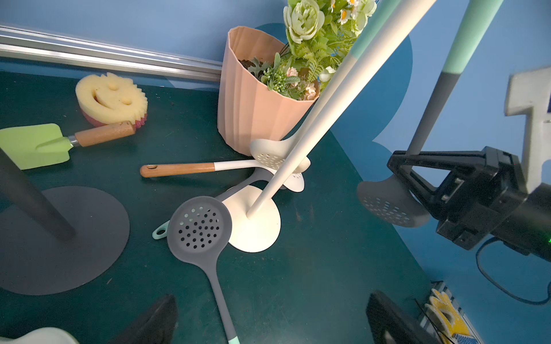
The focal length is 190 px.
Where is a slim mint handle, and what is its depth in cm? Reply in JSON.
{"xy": [467, 33], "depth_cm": 14.9}
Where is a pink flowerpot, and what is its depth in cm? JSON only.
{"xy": [257, 113], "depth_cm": 35.3}
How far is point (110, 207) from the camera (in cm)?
29.1
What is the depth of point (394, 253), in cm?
54.7
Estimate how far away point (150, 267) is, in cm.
28.2
